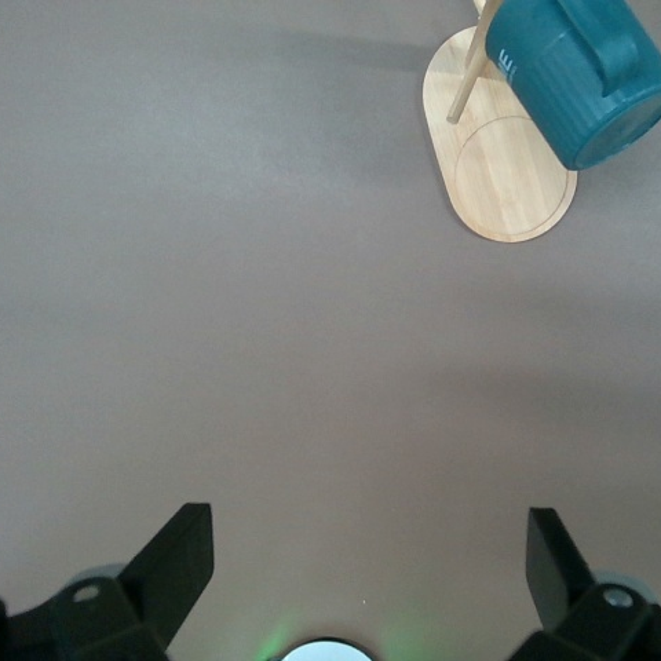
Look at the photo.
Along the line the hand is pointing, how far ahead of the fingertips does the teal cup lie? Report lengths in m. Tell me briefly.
About 0.148 metres, forward only.
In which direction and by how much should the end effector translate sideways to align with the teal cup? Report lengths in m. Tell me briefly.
0.112 metres to the right, more or less.
